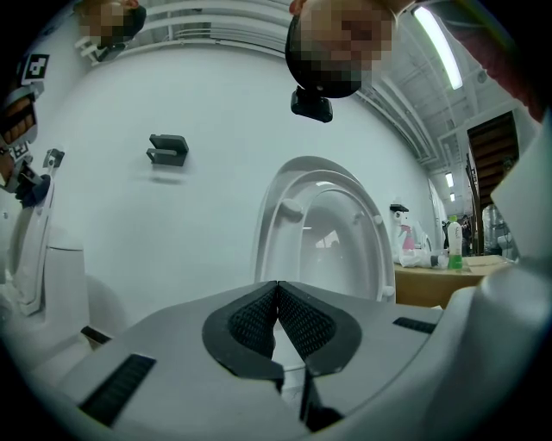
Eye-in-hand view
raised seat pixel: <332, 237>
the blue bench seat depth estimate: blue bench seat not found
